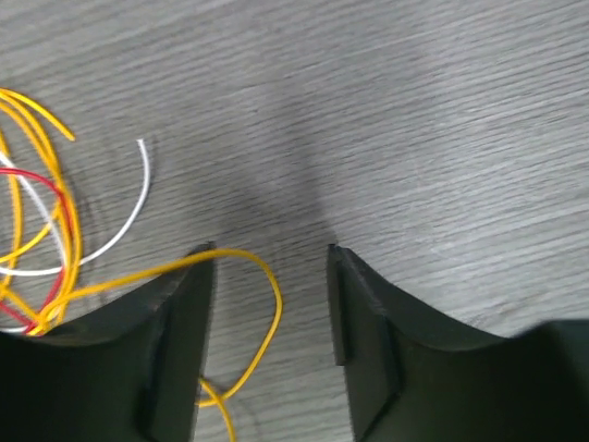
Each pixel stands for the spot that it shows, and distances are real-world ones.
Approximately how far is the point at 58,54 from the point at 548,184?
0.600 ft

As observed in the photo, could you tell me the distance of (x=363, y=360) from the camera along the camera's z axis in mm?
102

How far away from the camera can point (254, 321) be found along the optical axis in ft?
0.526

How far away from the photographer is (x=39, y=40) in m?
0.150

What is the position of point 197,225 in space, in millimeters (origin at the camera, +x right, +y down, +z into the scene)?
(-36, 2, 157)

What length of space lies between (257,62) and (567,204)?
12.1cm

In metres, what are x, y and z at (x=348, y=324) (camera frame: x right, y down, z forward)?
(0.015, 0.029, 0.121)

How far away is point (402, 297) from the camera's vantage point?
9.9 cm

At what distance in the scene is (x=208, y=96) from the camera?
0.497ft

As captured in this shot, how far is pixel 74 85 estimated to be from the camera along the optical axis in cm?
15.2

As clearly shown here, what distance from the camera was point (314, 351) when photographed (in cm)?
16.1

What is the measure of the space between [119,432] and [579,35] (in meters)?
0.178

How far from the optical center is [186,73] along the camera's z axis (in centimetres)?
15.1

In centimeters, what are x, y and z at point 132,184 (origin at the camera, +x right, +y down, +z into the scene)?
(-6.0, -1.4, 15.5)

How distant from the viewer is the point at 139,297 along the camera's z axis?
0.095 m

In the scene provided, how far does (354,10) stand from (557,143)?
85 millimetres

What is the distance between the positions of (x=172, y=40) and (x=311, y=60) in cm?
5.1

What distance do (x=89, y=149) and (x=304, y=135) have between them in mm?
80

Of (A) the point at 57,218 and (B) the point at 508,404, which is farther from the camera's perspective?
(A) the point at 57,218

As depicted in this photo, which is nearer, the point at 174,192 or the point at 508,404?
the point at 508,404
